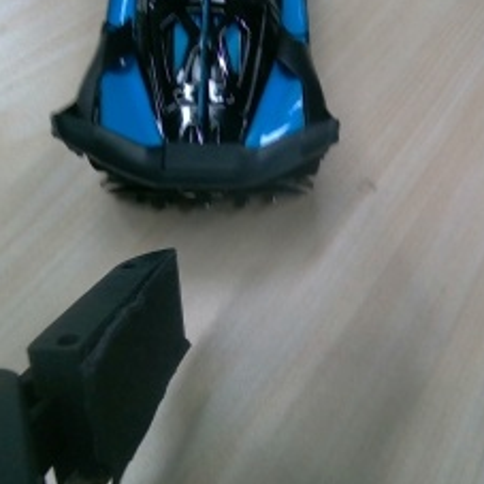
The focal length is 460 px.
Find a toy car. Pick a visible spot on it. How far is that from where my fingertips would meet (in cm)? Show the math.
Where the fingertips would meet: pixel (351, 276), depth ≈ 11.4 cm
Toy car: pixel (199, 118), depth ≈ 12.8 cm
Ahead = object depth − fingertip depth = 12.8 − 11.4 = 1.4 cm
Right of the fingertips ≈ -4.1 cm
Down from the fingertips ≈ -4.3 cm
Straight-line distance = √(ahead² + right² + down²) = √(1.4² + (-4.1)² + (-4.3)²) = 6.1 cm
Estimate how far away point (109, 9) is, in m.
0.136
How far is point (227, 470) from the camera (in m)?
0.111
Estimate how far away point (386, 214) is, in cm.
14.9
